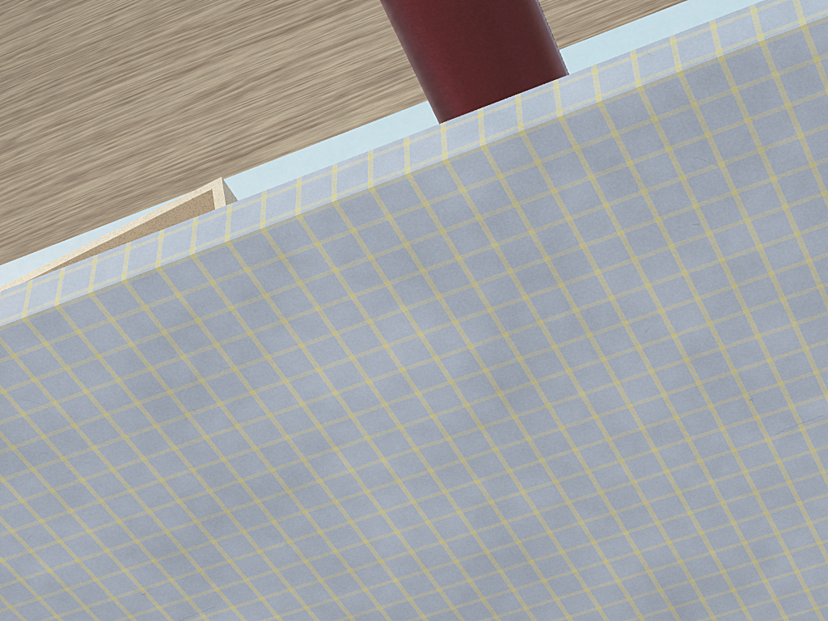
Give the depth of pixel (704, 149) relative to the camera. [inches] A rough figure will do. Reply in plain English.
Looks like 25 inches.
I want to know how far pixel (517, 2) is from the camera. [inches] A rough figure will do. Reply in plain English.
40 inches.
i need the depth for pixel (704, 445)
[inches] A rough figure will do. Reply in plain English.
I'd estimate 29 inches.
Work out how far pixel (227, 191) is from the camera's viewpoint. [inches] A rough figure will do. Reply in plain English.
61 inches, roughly.
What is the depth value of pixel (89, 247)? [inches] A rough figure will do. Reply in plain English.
Looks like 62 inches.
